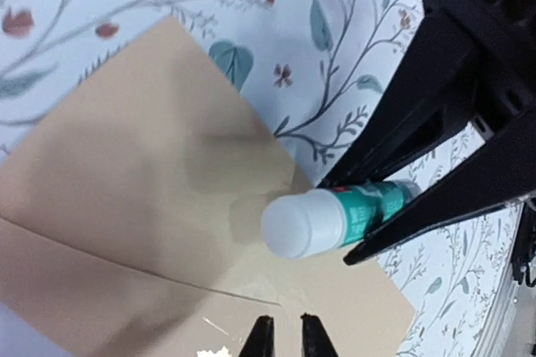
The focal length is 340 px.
1. After a horizontal flip of this photo, the envelope would be on which side of the gripper: right or left?
Right.
2. Which way should the envelope slide to get closer to the centre of the photo, left or right?
Right.
